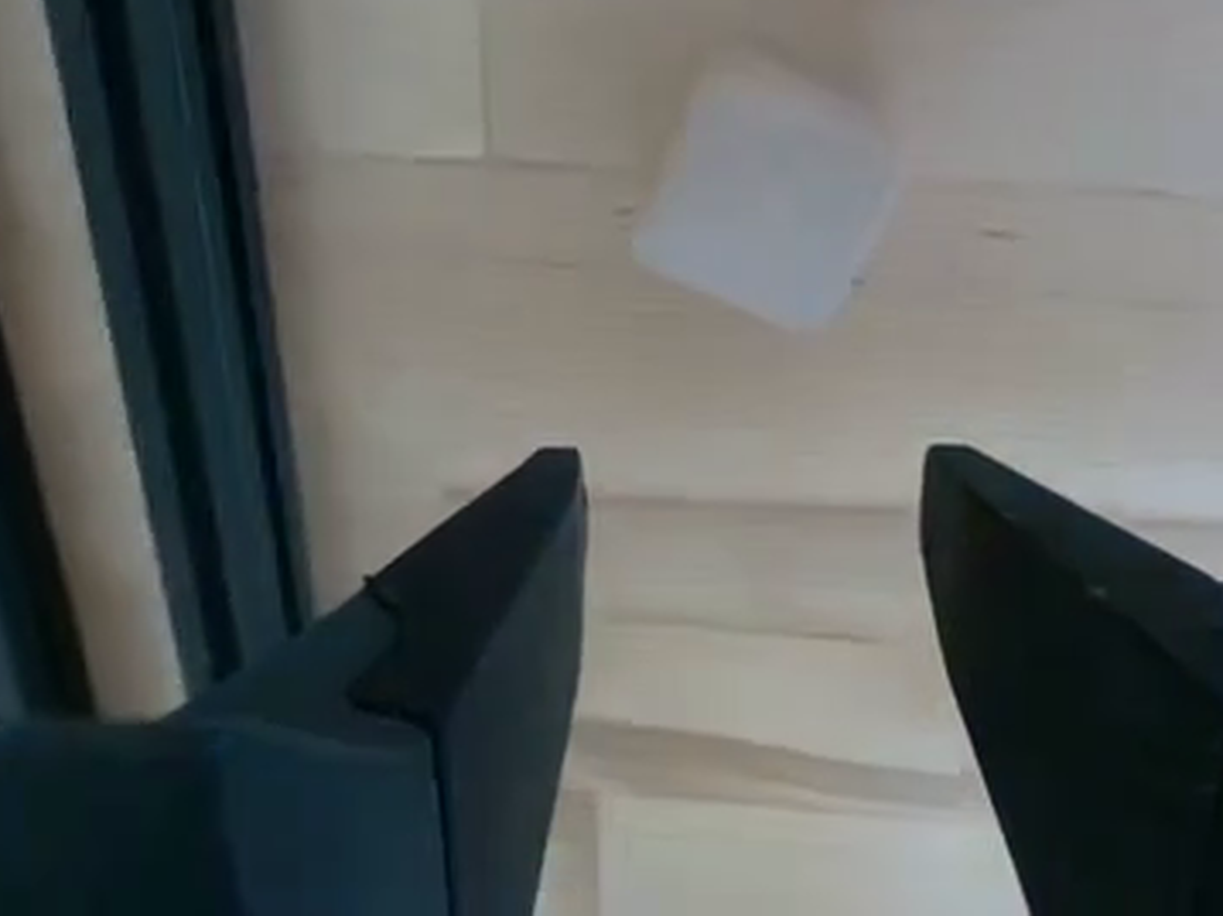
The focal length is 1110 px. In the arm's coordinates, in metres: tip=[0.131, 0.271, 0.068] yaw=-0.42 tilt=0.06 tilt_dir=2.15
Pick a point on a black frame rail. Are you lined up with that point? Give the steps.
Black frame rail: at (124, 199)
Spot straight below the gripper: (729, 270)
Gap right in the image ≈ -0.098 m
Gap up in the image ≈ 0.014 m
Image right, in the arm's axes = (cos(yaw), sin(yaw)) = (cos(-0.42), sin(-0.42)) = (0.913, -0.408)
Image up, in the arm's axes = (-sin(yaw), cos(yaw)) = (0.408, 0.913)
Move = gap right × image right + gap up × image up = -0.098 × (0.913, -0.408) + 0.014 × (0.408, 0.913) = (-0.084, 0.053) m
Goal = tip + move = (0.131, 0.271) + (-0.084, 0.053) = (0.047, 0.324) m
Distance to move = √((-0.084)² + 0.053²) = 0.099 m
Lined up (within 0.02 m)? 0.099 ≥ 0.02, so no
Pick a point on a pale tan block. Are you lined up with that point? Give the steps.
Pale tan block: at (773, 193)
Spot straight below the gripper: (729, 270)
Gap right in the image ≈ 0.007 m
Gap up in the image ≈ 0.014 m
Image right, in the arm's axes = (cos(yaw), sin(yaw)) = (cos(-0.42), sin(-0.42)) = (0.913, -0.408)
Image up, in the arm's axes = (-sin(yaw), cos(yaw)) = (0.408, 0.913)
Move = gap right × image right + gap up × image up = 0.007 × (0.913, -0.408) + 0.014 × (0.408, 0.913) = (0.012, 0.010) m
Goal = tip + move = (0.131, 0.271) + (0.012, 0.010) = (0.143, 0.281) m
Distance to move = √(0.012² + 0.010²) = 0.016 m
Lined up (within 0.02 m)? 0.016 < 0.02, so yes
